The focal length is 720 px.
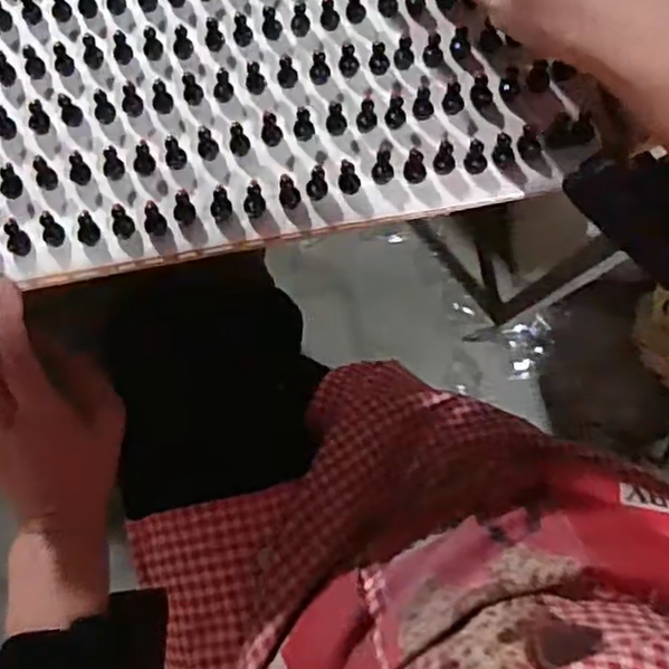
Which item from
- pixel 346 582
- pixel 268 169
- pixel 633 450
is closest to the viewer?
pixel 268 169

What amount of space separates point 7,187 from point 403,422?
317 millimetres

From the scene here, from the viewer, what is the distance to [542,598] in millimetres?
412

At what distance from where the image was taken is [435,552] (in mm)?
443

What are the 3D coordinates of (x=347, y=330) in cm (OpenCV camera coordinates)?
(1.4, -1.8, 112.4)

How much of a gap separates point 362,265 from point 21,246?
853 millimetres

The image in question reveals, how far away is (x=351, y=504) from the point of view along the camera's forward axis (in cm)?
49.9

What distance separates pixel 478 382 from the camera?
3.578ft

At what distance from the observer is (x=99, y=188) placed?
35.9cm

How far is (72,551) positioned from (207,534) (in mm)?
114

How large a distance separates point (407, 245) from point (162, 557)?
29.66 inches

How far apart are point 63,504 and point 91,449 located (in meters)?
0.030

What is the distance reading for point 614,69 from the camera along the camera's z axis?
31.0 centimetres

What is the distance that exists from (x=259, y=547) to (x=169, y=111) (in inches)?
10.98

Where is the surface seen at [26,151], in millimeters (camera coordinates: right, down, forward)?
(-167, -100, 358)

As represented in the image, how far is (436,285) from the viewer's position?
3.738ft

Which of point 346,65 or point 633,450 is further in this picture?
point 633,450

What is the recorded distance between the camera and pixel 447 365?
1.092 m

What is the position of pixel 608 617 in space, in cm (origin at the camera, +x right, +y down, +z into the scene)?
(12.5, 12.7, 38.8)

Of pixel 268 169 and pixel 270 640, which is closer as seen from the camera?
pixel 268 169

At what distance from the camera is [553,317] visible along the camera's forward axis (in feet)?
3.677

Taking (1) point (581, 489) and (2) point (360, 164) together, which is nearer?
(2) point (360, 164)

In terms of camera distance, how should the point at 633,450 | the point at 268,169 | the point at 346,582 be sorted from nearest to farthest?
the point at 268,169 → the point at 346,582 → the point at 633,450
